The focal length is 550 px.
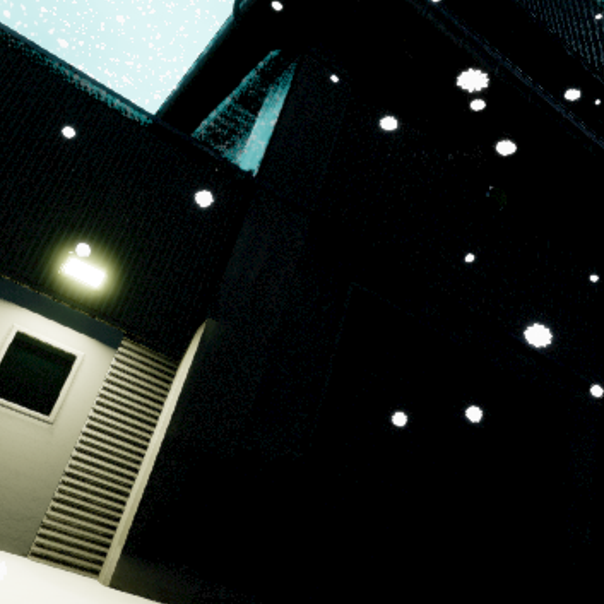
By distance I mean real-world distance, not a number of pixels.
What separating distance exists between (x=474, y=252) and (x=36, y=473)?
7.56 meters

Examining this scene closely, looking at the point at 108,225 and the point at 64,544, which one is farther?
the point at 108,225

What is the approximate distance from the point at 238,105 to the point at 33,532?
28.4 ft

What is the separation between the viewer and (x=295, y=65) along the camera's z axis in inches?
319

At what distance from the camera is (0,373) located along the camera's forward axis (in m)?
5.46

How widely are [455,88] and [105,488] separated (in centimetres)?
800

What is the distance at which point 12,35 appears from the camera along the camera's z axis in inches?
220

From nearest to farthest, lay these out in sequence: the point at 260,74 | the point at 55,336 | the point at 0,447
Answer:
the point at 0,447, the point at 55,336, the point at 260,74

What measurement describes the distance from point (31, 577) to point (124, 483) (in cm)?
133

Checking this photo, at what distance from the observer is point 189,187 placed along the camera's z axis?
6893 millimetres

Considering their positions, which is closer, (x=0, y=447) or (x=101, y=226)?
(x=0, y=447)

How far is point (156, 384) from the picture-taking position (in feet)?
20.7

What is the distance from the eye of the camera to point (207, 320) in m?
6.56

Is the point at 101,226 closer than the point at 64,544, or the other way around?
the point at 64,544

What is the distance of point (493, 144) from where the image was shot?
35.0ft

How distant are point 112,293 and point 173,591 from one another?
3.18 meters

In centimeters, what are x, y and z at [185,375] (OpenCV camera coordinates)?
(-137, 82, 632)

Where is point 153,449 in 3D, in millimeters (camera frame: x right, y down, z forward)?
(-1651, 1570, 6043)

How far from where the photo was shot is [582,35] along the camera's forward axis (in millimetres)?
13404

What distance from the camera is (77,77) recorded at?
6.02 meters

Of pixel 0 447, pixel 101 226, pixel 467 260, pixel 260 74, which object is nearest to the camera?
pixel 0 447

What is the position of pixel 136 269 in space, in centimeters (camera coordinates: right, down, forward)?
(-200, -41, 635)

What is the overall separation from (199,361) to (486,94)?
21.8ft
